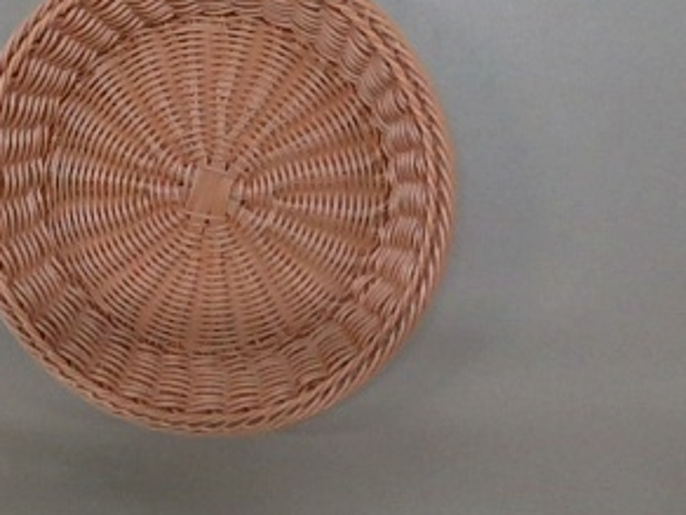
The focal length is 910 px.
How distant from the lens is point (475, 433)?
0.620 m

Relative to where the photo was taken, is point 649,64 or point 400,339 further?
point 649,64

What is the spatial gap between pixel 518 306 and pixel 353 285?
0.112 m

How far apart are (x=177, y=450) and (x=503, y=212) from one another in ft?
0.888

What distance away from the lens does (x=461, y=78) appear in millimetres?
583

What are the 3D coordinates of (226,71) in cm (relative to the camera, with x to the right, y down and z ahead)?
(-7.3, -11.5, 56.6)

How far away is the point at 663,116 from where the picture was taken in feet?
1.938

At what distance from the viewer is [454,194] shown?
53.9cm

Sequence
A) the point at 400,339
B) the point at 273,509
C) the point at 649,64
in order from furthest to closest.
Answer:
the point at 273,509, the point at 649,64, the point at 400,339

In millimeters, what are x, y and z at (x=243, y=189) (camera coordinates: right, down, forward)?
(-64, -43, 577)

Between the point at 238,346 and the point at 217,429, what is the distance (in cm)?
5.9

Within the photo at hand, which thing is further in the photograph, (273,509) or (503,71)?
(273,509)

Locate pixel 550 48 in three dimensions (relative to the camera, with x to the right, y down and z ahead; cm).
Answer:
(12.9, -13.0, 58.2)

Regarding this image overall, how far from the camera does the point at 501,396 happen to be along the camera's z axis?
616 millimetres

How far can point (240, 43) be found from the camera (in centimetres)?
56.4

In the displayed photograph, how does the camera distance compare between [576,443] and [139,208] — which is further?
[576,443]

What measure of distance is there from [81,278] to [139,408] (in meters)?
0.096

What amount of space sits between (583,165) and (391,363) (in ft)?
0.583

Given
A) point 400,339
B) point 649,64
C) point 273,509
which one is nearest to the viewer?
point 400,339

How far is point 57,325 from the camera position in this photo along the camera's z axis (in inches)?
22.27

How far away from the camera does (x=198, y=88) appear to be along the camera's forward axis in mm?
567

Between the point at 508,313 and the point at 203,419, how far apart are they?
21.1 centimetres

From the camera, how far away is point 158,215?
0.580m
